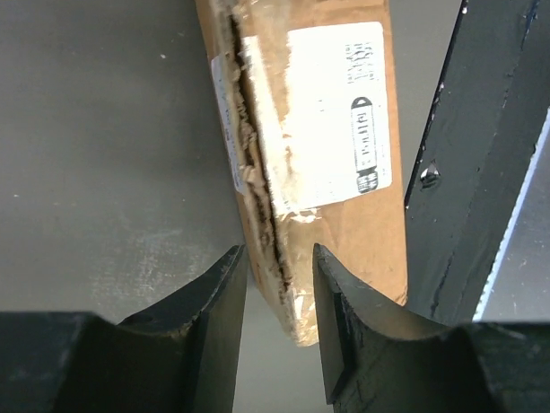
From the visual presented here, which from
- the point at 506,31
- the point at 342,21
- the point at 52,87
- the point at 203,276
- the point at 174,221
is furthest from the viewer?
the point at 506,31

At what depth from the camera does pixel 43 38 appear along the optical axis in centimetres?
17.4

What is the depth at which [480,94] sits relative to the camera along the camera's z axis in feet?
0.890

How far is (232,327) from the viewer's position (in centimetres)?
10.6

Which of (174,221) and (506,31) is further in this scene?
(506,31)

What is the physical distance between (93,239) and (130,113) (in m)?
0.076

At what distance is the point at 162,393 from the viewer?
0.184ft

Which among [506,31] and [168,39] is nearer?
[168,39]

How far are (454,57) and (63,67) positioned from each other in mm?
257

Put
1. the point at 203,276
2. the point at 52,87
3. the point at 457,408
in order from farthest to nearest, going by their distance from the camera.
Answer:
the point at 52,87 → the point at 203,276 → the point at 457,408

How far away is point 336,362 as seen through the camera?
3.12 inches

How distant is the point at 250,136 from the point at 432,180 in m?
0.185

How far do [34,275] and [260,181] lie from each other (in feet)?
0.481

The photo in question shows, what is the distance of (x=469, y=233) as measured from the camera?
0.994ft

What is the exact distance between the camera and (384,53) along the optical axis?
0.519 feet

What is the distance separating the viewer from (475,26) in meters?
0.257

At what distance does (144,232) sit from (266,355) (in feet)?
0.441

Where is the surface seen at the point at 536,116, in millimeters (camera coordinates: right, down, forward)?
(223, -77, 295)

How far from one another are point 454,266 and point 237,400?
21.5 cm

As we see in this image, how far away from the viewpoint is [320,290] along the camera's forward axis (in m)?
0.110

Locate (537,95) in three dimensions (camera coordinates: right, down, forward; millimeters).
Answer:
(220, -93, 290)

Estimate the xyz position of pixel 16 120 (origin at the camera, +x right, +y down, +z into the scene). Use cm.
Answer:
(-13.2, -4.4, 17.8)

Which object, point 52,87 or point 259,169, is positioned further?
point 52,87
